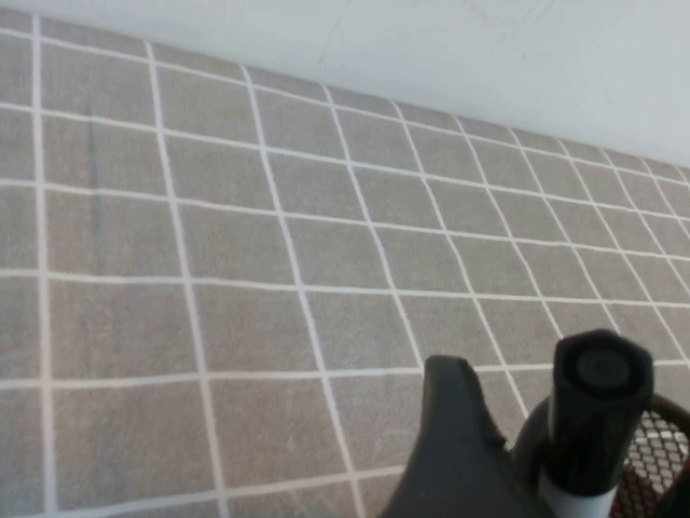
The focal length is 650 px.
(1) Estimate the camera's range to the spot at x=239, y=464.
Solution: approximately 221mm
(2) Estimate the camera's range to the spot at x=390, y=161.
Solution: approximately 378mm
(3) Estimate the camera's range to the spot at x=191, y=257.
Solution: approximately 268mm
(4) Estimate the camera's range to the spot at x=247, y=454.
Solution: approximately 224mm
(5) Estimate the camera's range to the spot at x=542, y=162.
Solution: approximately 464mm
(6) Estimate the camera's range to the spot at x=472, y=467.
Solution: approximately 73mm
